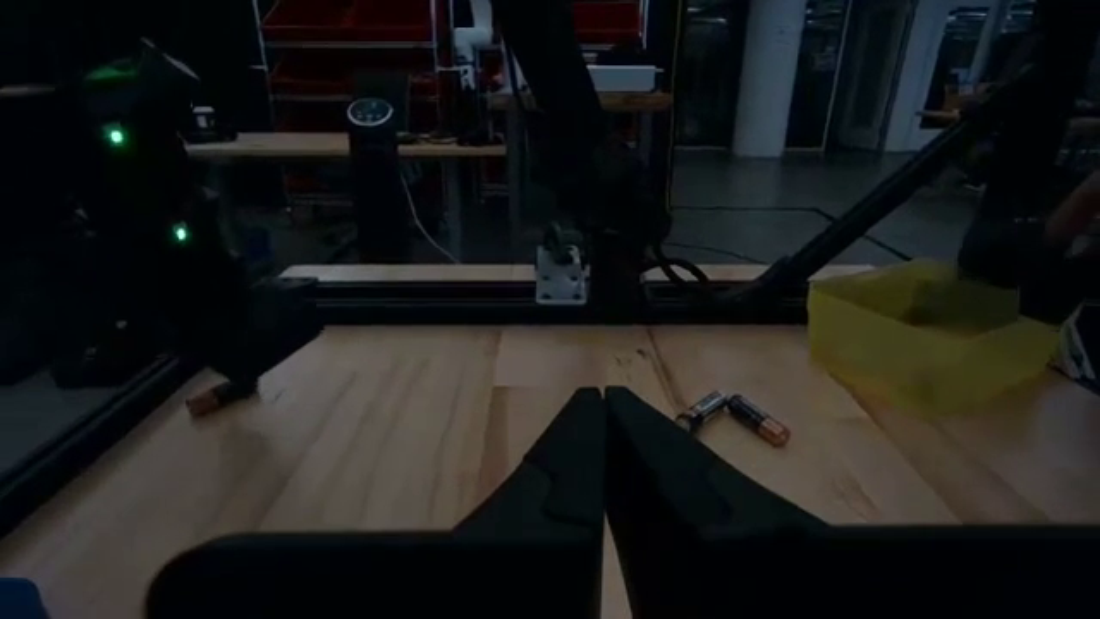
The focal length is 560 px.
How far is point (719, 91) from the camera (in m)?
4.93
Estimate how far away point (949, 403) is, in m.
0.41
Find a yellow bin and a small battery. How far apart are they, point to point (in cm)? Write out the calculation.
Yellow bin: pixel (922, 334), depth ≈ 38.0 cm
Small battery: pixel (743, 410), depth ≈ 38.6 cm
Offset across the image ≈ 13.3 cm
Depth offset = 38.6 - 38.0 = 0.6 cm
Total distance = sqrt(offset across the image^2 + depth offset^2) = sqrt(13.3^2 + 0.6^2) = 13.3 cm
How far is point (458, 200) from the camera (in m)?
2.91
